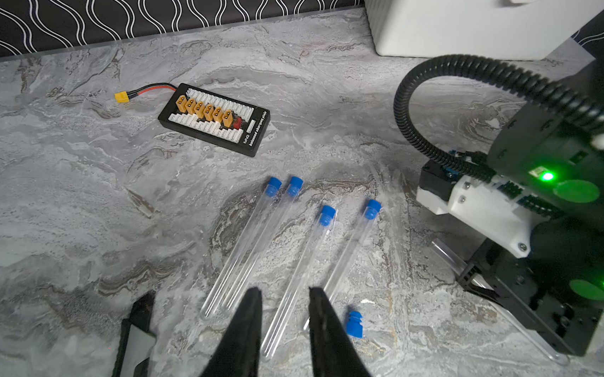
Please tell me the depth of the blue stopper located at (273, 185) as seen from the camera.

29.4 cm

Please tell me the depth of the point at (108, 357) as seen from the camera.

22.8 cm

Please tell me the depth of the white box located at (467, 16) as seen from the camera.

35.0 cm

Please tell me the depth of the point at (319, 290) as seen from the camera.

9.4 cm

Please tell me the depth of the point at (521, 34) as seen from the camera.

38.6 cm

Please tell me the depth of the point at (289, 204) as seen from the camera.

29.8 cm

